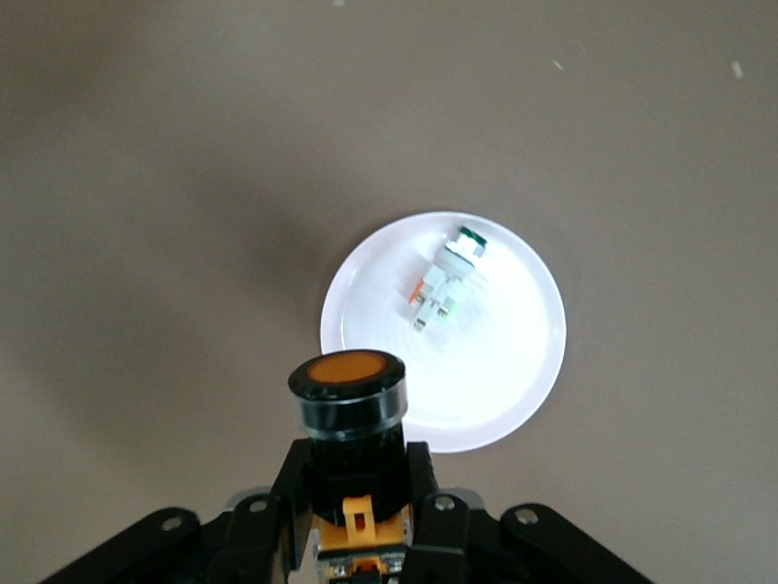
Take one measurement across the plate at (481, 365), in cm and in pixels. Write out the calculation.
Physical size ≈ 18.4 cm
Opposite edges: (367, 238), (534, 410)
Apparent size = √((534 − 367)² + (410 − 238)²) = 240 px
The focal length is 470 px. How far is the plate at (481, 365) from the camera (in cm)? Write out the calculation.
Distance from the camera = focal length × physical size ÷ apparent size = 470 × 18.4 ÷ 240 = 36.0 cm
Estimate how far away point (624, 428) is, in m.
0.375
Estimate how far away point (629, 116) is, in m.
0.343
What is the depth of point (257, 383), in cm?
38.2
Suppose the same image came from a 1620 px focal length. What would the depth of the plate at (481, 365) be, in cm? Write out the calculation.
Distance from the camera = focal length × physical size ÷ apparent size = 1620 × 18.4 ÷ 240 = 124.2 cm
